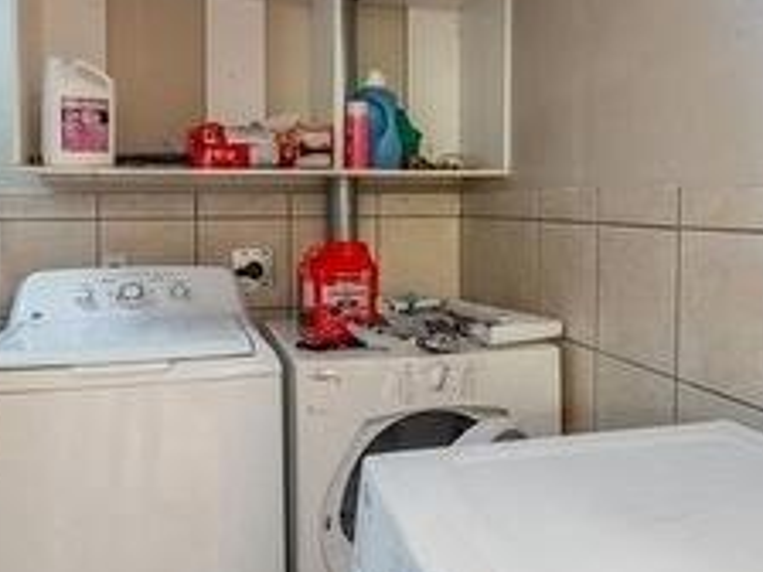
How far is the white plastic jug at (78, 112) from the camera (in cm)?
174.0
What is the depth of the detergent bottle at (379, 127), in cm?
196.2
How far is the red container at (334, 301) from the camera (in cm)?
175.4
